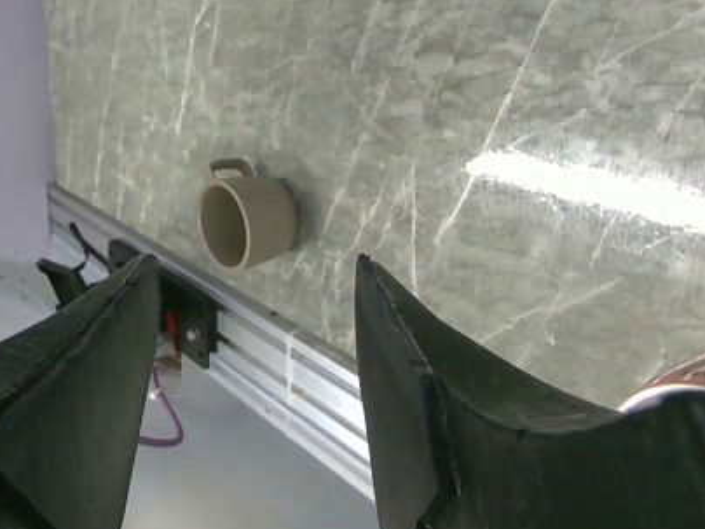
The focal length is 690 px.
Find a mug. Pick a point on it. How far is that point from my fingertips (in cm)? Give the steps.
Where the fingertips would meet: pixel (253, 273), depth ≈ 14.9 cm
Mug: pixel (248, 210), depth ≈ 46.2 cm
Ahead = object depth - fingertip depth = 46.2 - 14.9 = 31.3 cm
Right of the fingertips ≈ -1.5 cm
Down from the fingertips ≈ -0.4 cm
Straight-line distance = √(ahead² + right² + down²) = √(31.3² + (-1.5)² + (-0.4)²) = 31.3 cm
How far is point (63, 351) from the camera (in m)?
0.091
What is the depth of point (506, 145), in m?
0.355
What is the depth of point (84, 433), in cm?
9.4
